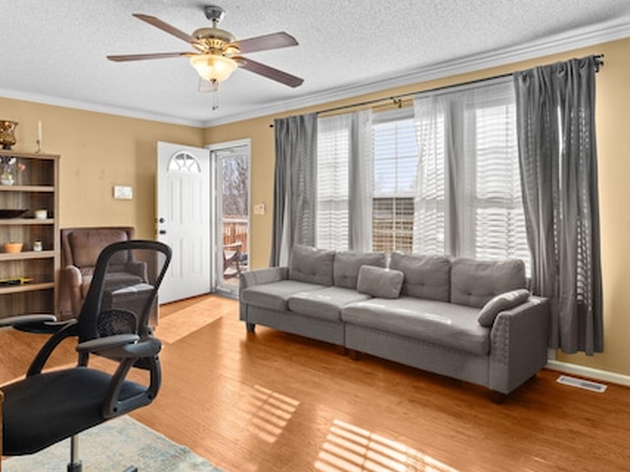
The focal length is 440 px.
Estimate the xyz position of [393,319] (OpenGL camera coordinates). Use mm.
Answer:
(605, -634, -3337)

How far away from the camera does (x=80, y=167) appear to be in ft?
17.9

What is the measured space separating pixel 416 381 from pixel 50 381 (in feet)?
7.85

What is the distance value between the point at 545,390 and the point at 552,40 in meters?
2.62

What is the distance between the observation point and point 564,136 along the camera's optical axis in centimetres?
315

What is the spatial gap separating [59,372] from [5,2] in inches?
95.0

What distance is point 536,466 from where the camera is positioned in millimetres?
2172

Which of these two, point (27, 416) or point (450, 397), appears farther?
point (450, 397)

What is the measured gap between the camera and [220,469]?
222cm

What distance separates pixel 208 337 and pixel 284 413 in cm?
185

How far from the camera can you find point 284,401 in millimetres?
2976

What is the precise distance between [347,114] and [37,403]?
3892 millimetres

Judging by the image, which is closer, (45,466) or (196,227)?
(45,466)

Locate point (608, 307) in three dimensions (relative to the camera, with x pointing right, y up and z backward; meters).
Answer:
(2.19, -0.53, -3.16)

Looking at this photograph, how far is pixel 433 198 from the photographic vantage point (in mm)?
4040

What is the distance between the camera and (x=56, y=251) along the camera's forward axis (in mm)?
5064

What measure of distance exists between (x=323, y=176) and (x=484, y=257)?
6.74ft

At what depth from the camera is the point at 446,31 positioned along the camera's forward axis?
317cm

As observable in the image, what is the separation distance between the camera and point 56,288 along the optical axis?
508cm

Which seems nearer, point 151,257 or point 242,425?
point 242,425

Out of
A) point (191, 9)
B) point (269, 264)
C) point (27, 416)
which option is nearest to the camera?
point (27, 416)

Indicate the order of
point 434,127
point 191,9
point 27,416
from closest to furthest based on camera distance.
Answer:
point 27,416, point 191,9, point 434,127

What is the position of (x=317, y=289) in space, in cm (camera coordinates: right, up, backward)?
(4, -53, -439)
